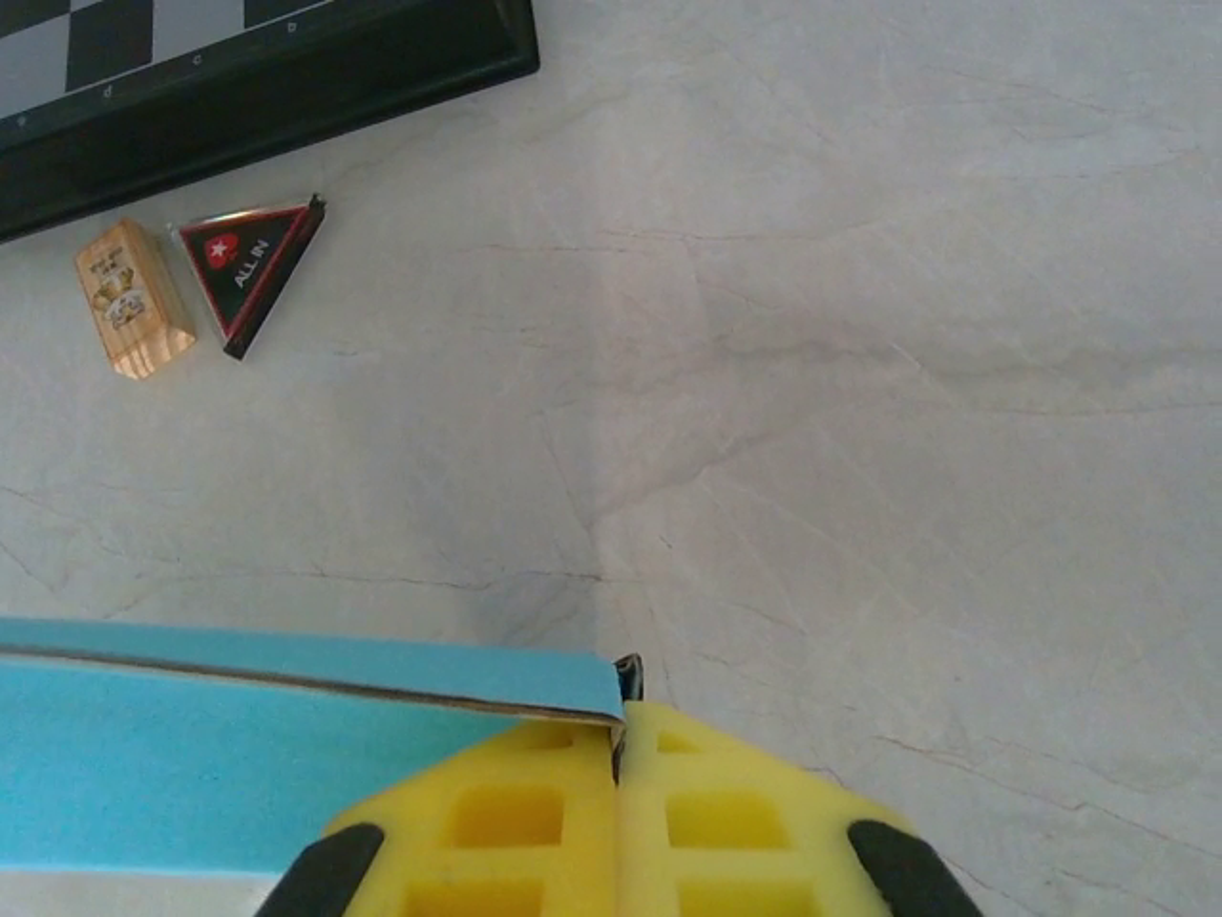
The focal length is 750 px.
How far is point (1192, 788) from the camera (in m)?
0.18
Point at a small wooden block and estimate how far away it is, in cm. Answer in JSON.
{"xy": [134, 300], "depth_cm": 28.6}
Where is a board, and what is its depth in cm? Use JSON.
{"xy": [128, 96], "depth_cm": 27.7}
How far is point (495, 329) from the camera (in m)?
0.26
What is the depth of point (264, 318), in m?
0.28
